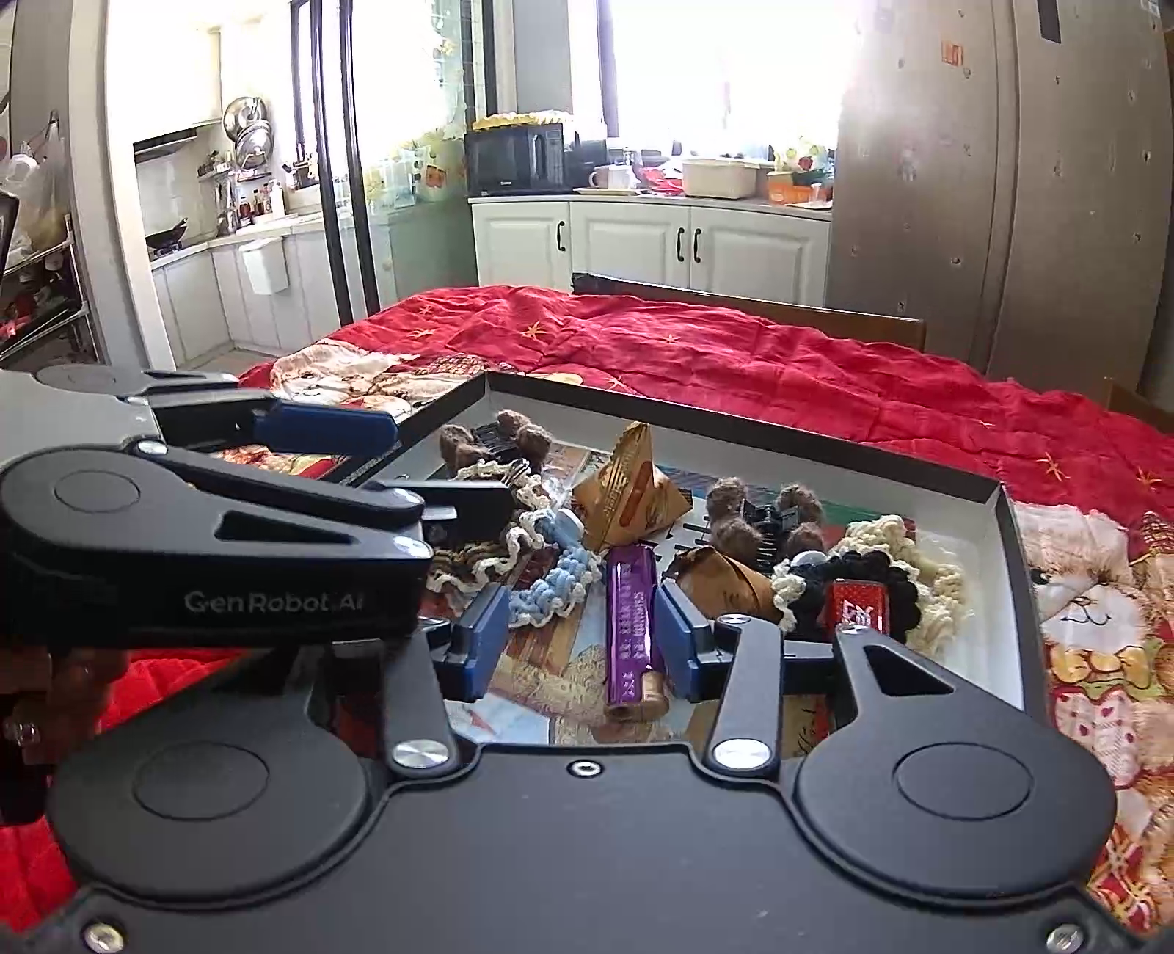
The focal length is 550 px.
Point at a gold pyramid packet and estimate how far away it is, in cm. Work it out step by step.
Position in the image: (632, 492)
Opposite edges: (581, 514), (660, 472)
Size in the image = sqrt((660 - 581)^2 + (514 - 472)^2) = 89 px
Real size: about 3.8 cm
Depth = focal length * real size / size in the image = 550 * 3.8 / 89 = 23.5 cm
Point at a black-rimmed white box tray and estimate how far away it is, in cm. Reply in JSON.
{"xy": [734, 430], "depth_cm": 28.6}
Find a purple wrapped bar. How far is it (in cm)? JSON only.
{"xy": [632, 624], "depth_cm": 19.7}
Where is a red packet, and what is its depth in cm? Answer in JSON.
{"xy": [855, 606], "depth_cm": 17.2}
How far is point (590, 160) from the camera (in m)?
1.83
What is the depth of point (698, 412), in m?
0.29
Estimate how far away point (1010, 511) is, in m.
0.20
